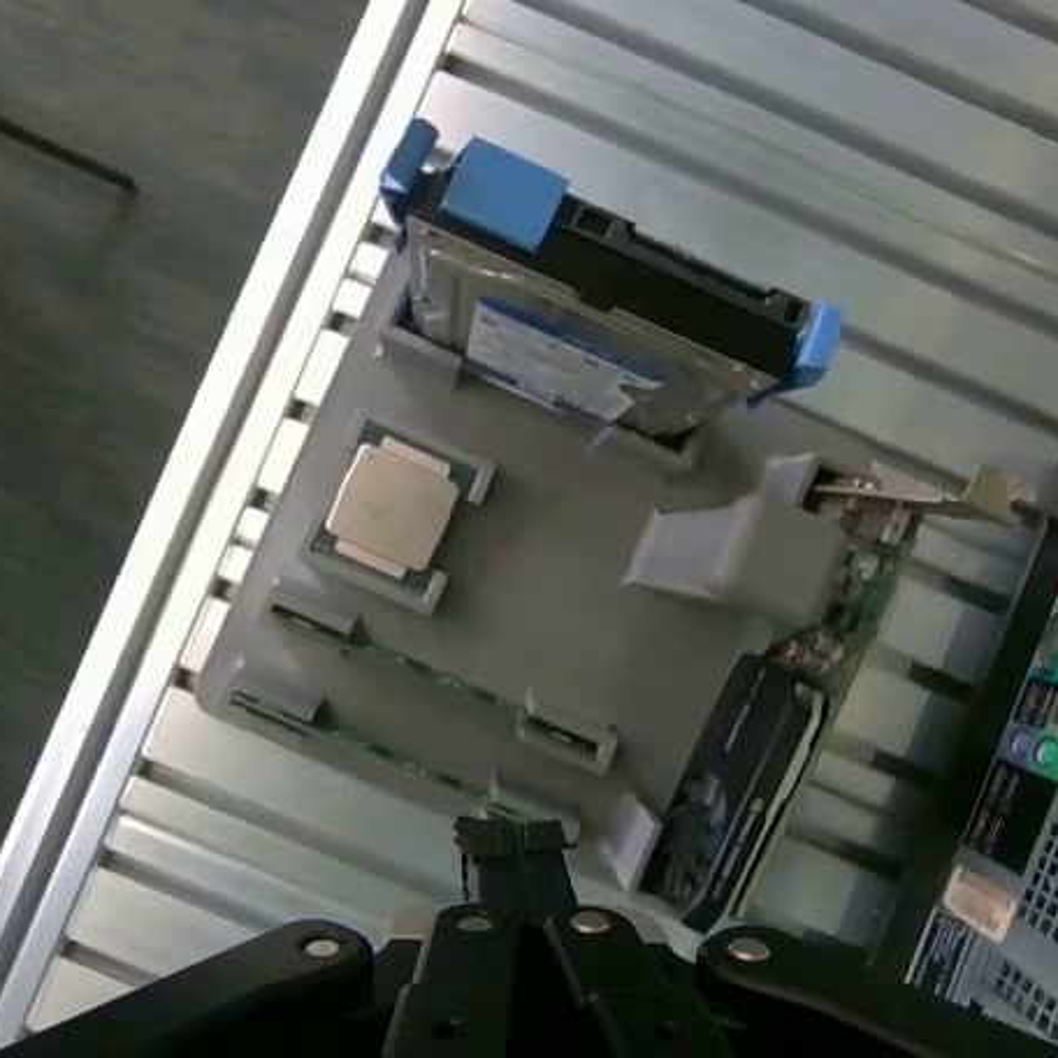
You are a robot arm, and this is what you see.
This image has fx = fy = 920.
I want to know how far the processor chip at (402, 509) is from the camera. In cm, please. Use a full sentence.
The processor chip at (402, 509) appears at a camera distance of 35.6 cm.
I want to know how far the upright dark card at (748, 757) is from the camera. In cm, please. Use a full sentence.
The upright dark card at (748, 757) appears at a camera distance of 30.6 cm.
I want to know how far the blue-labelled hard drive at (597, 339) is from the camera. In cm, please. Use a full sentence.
The blue-labelled hard drive at (597, 339) appears at a camera distance of 25.2 cm.
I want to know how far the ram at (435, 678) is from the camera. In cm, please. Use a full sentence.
The ram at (435, 678) appears at a camera distance of 35.9 cm.
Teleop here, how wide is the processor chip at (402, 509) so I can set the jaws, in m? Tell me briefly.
In reality, the processor chip at (402, 509) is 0.043 m wide.
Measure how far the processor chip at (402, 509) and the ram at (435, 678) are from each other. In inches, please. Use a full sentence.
A string stretched from the processor chip at (402, 509) to the ram at (435, 678) would measure 2.7 in.
